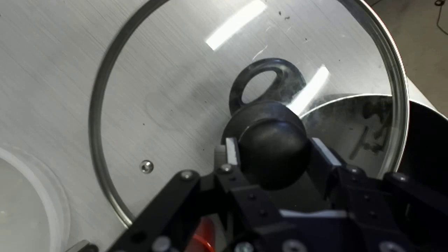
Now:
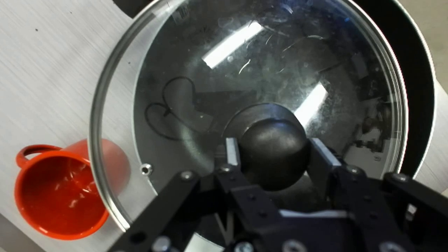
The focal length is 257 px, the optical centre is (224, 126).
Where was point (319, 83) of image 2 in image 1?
hidden
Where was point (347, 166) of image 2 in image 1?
on the gripper
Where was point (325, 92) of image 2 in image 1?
hidden
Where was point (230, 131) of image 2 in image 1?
moved
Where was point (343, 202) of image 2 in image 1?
on the gripper
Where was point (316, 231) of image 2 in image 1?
on the gripper
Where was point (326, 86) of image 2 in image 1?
hidden
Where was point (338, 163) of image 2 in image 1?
on the gripper
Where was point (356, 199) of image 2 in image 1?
on the gripper
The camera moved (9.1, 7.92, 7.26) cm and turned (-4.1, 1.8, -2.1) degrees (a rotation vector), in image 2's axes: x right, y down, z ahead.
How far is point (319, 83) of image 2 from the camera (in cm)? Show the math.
Match in image 1: hidden, so can't triangulate
Depth ≈ 20.8 cm
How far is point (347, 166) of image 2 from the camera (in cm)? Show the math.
Match in image 1: it moves with the camera, so can't triangulate
Depth ≈ 13.0 cm
